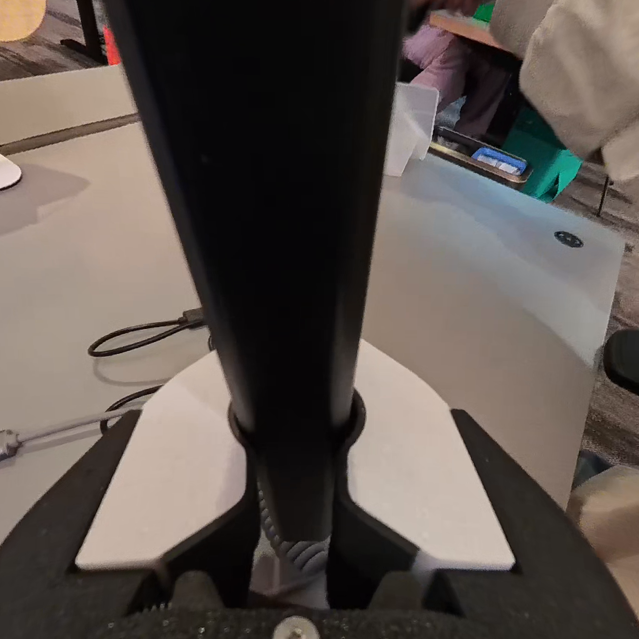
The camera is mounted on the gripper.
farther one between the spot at pixel 4,292 and the spot at pixel 221,408: The spot at pixel 4,292.
3D distance between the spot at pixel 191,312 and the spot at pixel 417,514: 25.4 centimetres.
the spot at pixel 417,514 camera range: 6.6 centimetres.
the spot at pixel 25,36 depth value: 32.6 centimetres.
